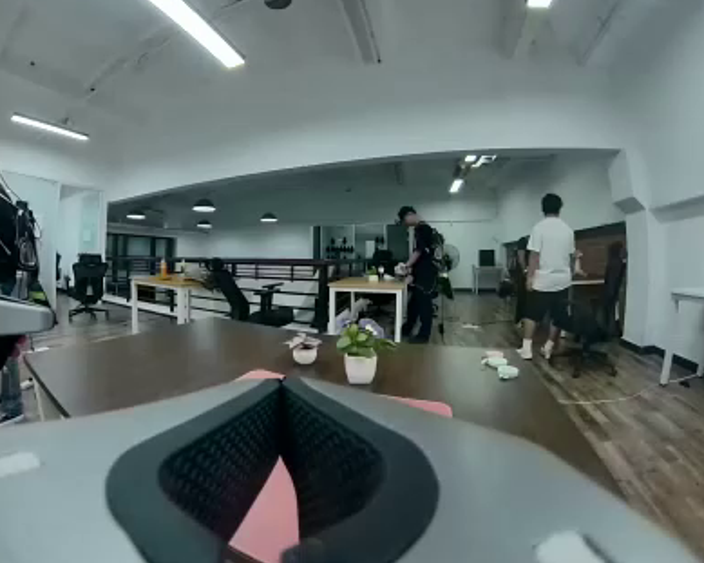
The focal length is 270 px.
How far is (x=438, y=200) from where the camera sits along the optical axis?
5.401m

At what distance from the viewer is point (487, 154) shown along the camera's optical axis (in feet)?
8.636

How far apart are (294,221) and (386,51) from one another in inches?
131.46

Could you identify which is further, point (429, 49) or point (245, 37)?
point (429, 49)

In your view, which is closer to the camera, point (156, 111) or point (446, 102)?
point (446, 102)

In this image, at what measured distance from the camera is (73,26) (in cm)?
111.5

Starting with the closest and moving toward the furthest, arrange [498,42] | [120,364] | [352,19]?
[120,364] → [352,19] → [498,42]

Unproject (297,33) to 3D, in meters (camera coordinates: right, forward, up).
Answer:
(-0.437, 2.153, 2.603)

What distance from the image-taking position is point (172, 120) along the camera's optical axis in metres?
3.157

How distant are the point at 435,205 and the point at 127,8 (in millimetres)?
5728

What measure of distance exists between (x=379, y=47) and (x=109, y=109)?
421.1 cm

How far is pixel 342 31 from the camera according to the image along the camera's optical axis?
2.186m

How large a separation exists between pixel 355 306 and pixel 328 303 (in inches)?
41.38

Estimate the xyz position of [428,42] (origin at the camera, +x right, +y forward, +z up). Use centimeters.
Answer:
(97.2, 234.3, 250.5)

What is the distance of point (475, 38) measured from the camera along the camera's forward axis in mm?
2235

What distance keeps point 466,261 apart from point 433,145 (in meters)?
3.364

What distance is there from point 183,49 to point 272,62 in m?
1.098

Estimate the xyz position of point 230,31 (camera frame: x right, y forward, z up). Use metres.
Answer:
(-1.147, 1.966, 2.637)

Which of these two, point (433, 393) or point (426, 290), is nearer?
point (433, 393)

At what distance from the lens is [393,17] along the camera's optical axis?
1.976 metres

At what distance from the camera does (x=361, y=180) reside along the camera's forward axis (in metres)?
5.058

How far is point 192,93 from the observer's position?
9.544 feet

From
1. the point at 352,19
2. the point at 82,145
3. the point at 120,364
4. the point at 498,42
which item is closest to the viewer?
the point at 120,364
